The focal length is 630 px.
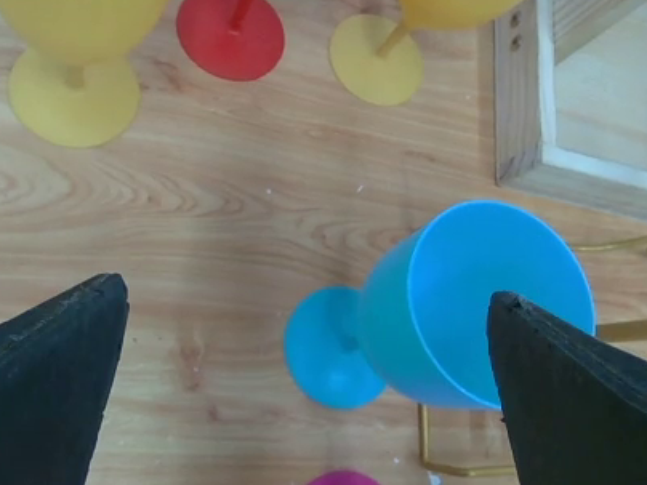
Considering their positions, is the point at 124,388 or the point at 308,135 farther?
the point at 308,135

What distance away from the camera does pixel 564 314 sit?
0.266 meters

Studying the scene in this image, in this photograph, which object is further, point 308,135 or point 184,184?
point 308,135

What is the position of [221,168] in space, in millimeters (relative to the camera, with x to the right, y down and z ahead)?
(-64, -46, 392)

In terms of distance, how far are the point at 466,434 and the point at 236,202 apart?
20.9cm

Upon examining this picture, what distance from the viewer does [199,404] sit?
352mm

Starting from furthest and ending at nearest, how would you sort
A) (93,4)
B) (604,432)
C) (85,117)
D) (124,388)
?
(85,117), (124,388), (93,4), (604,432)

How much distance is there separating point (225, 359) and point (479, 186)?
225mm

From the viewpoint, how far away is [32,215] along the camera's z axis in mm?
344

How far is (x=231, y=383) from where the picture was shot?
0.361m

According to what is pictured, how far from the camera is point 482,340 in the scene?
0.305 metres

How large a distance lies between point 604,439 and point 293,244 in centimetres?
31.1

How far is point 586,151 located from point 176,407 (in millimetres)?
368

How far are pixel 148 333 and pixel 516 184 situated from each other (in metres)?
0.280

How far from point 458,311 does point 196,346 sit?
0.489ft

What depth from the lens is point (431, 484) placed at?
0.390 metres

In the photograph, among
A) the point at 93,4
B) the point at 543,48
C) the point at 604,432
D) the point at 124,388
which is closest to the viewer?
the point at 604,432

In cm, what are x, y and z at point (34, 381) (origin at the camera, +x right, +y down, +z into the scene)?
(-4.8, 2.3, 10.2)

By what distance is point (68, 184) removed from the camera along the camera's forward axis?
355 millimetres

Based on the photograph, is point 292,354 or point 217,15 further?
point 217,15

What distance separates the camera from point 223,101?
40.4 centimetres

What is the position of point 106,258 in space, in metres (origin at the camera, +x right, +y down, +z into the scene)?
(-0.124, 0.009, 0.353)

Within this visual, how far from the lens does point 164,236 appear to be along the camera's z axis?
1.207 feet
